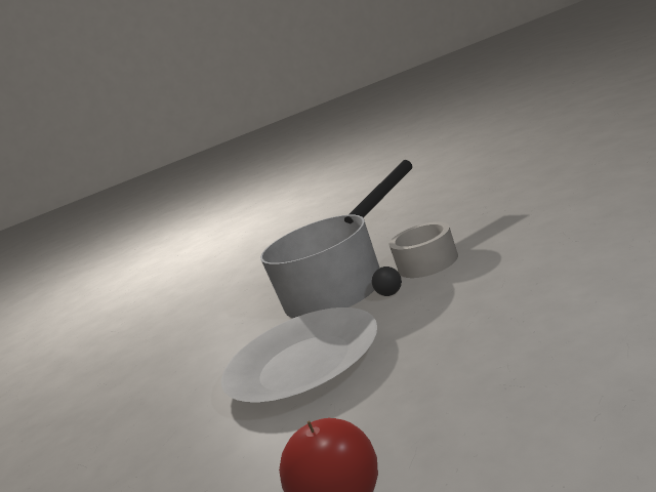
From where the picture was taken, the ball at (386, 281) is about 86.1 cm away.
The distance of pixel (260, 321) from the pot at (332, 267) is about 17.0 cm.
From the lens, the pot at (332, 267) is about 87.7 cm away.
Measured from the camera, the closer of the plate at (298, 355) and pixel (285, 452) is pixel (285, 452).
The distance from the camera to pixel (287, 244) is 101.8 cm.
